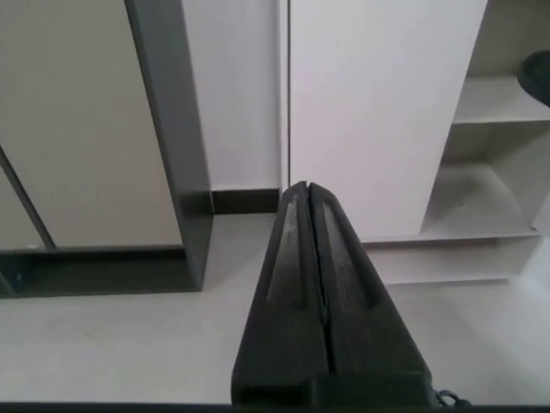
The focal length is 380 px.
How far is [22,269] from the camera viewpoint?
741 mm

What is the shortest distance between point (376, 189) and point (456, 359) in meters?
0.334

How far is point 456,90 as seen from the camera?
516 mm

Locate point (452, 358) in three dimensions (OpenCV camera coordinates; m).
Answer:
(0.311, 0.267, 0.648)

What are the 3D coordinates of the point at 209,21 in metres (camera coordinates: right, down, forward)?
(-0.121, -0.342, 0.693)

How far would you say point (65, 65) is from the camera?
48.2cm

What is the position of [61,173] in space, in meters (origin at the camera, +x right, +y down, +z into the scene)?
(-0.329, -0.050, 0.576)

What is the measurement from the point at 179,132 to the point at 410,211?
1.375ft

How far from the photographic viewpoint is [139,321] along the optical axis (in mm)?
708

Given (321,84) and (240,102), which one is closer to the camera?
(321,84)

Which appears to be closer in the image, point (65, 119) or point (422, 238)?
point (65, 119)

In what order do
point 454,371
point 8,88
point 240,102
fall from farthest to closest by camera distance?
1. point 240,102
2. point 454,371
3. point 8,88

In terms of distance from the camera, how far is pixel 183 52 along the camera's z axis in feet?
2.234

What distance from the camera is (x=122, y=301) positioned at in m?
0.743

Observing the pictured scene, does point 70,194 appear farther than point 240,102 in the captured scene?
No

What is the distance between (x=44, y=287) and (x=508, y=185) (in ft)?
3.157

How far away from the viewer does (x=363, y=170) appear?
590mm

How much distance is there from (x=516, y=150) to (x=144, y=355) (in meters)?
0.803

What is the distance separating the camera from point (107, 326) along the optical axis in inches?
27.69

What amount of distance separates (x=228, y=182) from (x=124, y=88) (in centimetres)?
42.9

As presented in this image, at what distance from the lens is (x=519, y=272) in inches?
28.89

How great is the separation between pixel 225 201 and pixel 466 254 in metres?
0.559

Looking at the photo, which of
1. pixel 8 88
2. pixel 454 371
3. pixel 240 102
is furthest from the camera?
pixel 240 102
